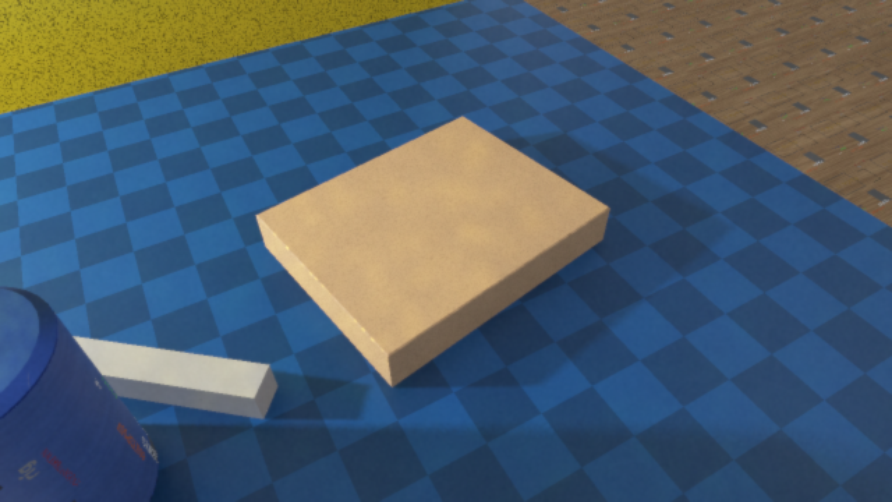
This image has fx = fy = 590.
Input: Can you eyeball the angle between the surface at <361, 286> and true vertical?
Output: 90°
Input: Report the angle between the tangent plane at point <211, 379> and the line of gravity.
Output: 90°
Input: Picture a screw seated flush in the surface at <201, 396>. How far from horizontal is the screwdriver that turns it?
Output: 1°
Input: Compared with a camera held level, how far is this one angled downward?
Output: 45°
